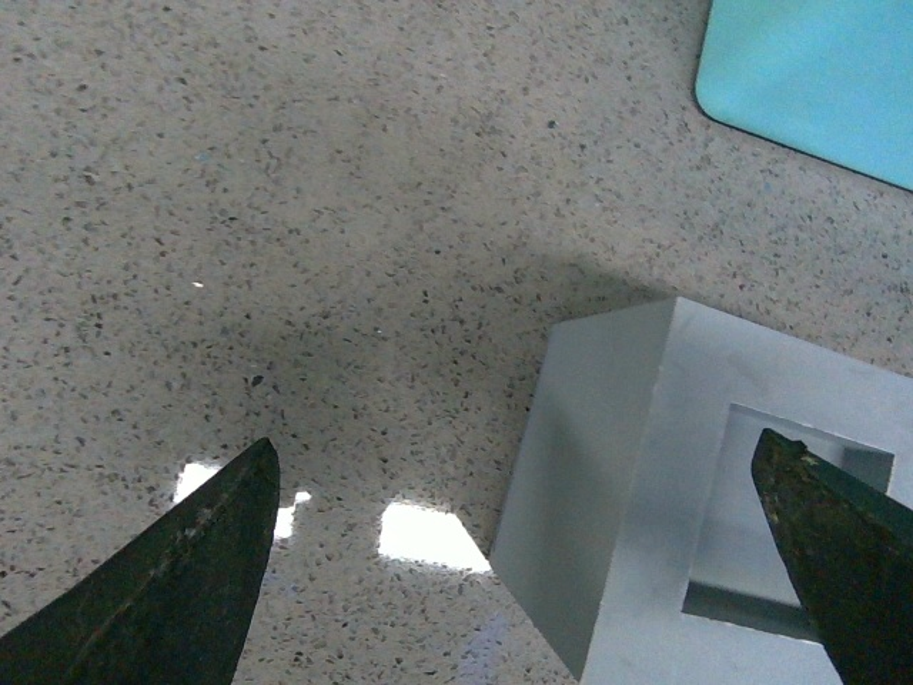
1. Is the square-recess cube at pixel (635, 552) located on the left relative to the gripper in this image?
No
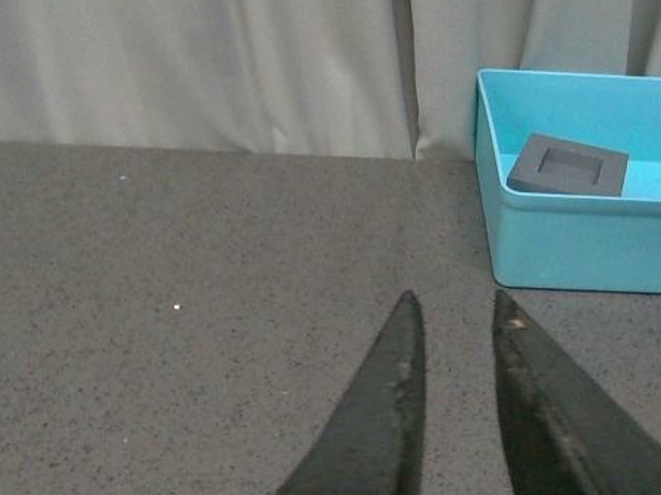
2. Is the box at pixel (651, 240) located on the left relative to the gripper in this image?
No
